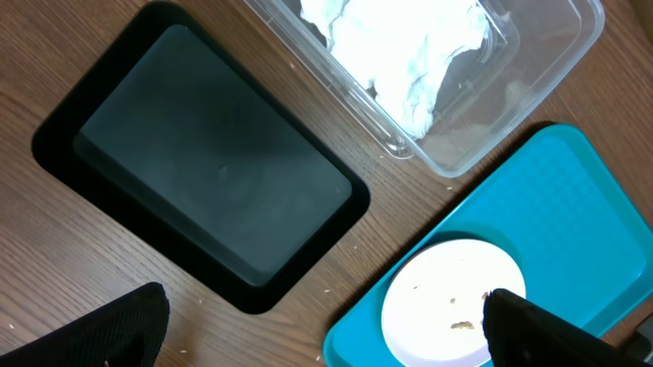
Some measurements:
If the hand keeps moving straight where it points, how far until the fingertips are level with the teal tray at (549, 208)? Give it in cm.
29.1cm
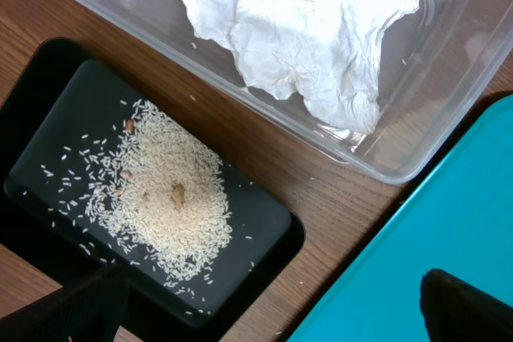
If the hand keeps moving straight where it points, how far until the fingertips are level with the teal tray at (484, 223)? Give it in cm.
18.4cm
